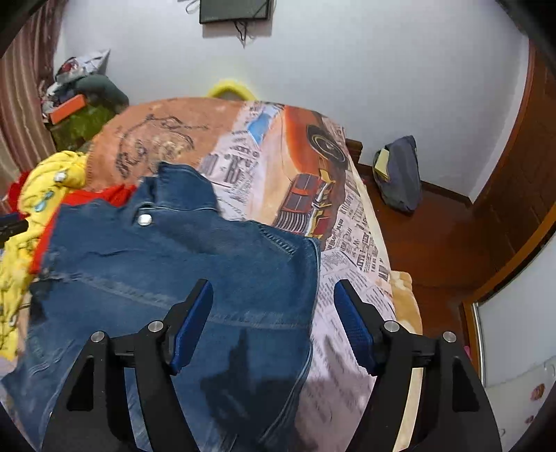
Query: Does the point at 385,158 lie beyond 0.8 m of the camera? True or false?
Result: True.
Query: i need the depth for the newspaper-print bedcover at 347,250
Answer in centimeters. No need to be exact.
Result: Roughly 32 cm from the viewpoint.
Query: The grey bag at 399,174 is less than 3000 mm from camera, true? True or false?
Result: True.
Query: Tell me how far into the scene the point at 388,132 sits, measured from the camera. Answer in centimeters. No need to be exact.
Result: Close to 113 cm.
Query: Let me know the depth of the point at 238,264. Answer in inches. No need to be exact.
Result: About 9 in.
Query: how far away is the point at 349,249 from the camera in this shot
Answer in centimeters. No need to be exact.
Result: The camera is 33 cm from the point at 349,249.
